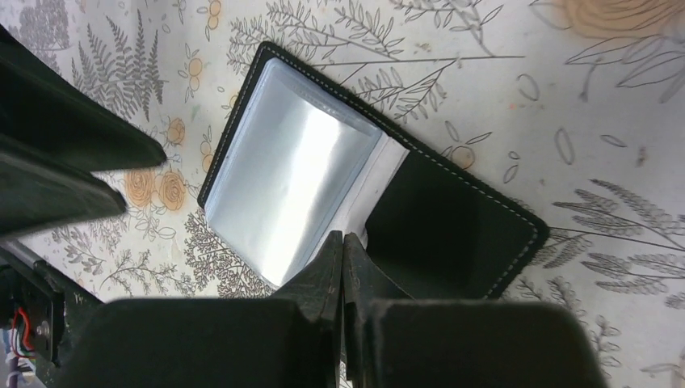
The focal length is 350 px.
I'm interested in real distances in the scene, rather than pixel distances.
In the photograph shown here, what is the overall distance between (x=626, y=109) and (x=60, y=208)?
207 millimetres

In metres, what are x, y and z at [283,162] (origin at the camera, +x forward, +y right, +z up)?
(0.172, -0.031, 0.018)

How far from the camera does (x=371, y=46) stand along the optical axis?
0.156m

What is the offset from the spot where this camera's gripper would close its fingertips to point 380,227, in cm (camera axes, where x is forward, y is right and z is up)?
(0.3, 1.6, 0.5)

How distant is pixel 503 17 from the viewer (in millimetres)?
128

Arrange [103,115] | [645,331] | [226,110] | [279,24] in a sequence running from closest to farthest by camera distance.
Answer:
1. [645,331]
2. [103,115]
3. [279,24]
4. [226,110]

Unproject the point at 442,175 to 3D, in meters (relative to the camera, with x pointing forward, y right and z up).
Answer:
(0.139, 0.038, 0.009)

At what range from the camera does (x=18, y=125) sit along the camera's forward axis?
6.27 inches

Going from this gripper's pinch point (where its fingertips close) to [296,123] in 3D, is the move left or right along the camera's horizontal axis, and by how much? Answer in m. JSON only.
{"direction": "left", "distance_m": 0.023}

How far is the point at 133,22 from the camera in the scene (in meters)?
0.248

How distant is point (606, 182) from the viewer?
0.379 feet

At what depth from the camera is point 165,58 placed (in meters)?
0.231

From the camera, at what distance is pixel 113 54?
26.4cm

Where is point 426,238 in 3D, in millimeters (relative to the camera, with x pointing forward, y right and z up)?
(143, 33, -16)

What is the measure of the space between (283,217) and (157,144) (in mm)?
69

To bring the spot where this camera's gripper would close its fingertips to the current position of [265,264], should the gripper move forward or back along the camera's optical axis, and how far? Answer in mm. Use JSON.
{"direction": "forward", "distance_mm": 35}

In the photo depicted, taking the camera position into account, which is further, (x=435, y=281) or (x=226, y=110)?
(x=226, y=110)

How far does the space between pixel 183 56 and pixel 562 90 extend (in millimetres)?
213

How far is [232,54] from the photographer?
200 millimetres

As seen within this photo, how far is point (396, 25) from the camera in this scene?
0.149 meters

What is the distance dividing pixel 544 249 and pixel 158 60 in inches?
10.00

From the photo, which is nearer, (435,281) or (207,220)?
(435,281)

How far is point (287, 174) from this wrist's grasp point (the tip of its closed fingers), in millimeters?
46

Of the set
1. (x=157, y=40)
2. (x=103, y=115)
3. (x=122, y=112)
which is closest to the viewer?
(x=103, y=115)

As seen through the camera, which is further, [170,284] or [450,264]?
[170,284]

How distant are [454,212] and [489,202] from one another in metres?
0.014

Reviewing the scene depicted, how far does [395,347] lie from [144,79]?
27.7 centimetres
